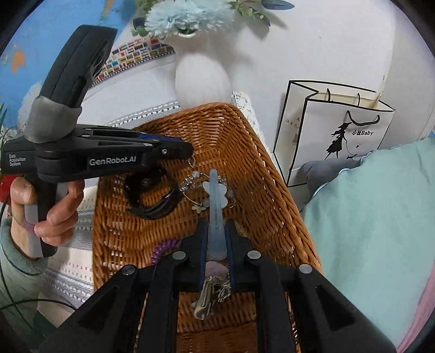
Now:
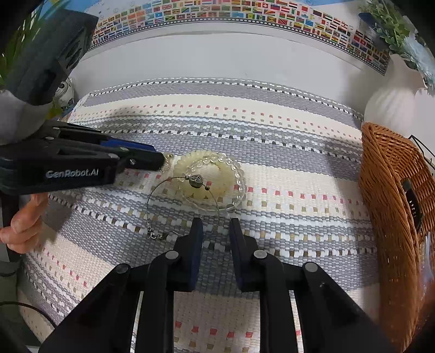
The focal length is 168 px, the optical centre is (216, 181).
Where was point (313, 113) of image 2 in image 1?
hidden
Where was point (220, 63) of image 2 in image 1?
[90, 120]
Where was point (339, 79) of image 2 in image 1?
[162, 84]
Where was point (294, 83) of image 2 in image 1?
[133, 109]
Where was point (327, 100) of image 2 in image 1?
[159, 106]
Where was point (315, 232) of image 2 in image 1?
hidden
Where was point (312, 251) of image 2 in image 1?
hidden
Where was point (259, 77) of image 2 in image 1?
[112, 117]
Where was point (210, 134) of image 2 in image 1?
hidden
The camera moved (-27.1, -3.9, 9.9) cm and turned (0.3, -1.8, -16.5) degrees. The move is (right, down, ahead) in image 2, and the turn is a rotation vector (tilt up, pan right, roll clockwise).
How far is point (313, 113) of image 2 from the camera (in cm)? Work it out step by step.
Same point in image 1: hidden, so can't triangulate
Estimated depth ≈ 21.8 cm
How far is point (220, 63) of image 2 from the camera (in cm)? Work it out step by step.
Same point in image 1: (90, 120)
Lens distortion: too large to triangulate
Estimated depth ≈ 23.8 cm
